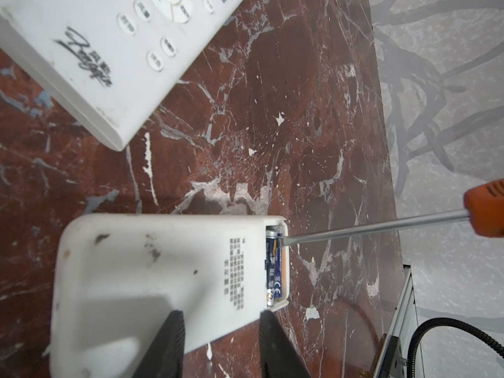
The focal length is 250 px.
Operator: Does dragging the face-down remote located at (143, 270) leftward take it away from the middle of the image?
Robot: yes
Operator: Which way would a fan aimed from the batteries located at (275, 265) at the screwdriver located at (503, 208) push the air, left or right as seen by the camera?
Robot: right
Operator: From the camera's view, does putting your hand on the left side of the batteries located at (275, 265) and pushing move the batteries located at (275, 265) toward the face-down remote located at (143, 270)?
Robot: no
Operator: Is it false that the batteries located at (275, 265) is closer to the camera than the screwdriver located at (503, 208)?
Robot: yes
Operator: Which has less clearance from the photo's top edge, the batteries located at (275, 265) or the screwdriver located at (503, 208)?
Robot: the screwdriver
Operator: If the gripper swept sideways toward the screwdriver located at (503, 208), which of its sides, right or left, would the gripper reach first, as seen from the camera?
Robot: left
